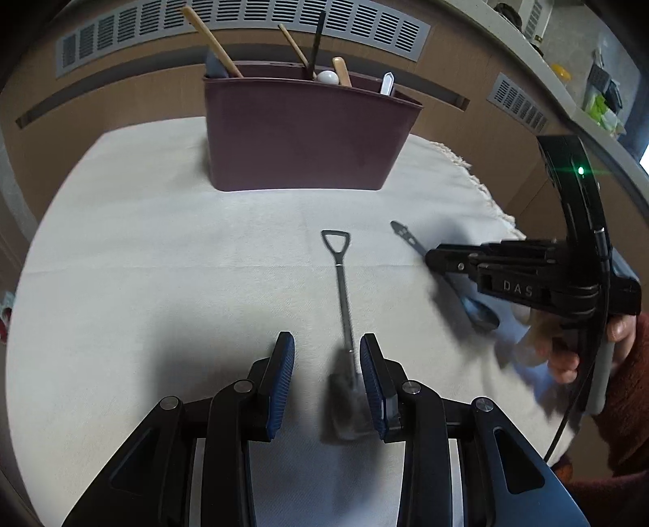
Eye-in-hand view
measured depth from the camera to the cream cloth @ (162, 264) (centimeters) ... 14.8
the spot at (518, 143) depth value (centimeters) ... 43.7
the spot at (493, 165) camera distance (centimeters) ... 49.5
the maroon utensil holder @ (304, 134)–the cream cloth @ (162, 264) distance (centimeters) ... 14.5
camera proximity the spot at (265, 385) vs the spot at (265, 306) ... spot at (265, 385)
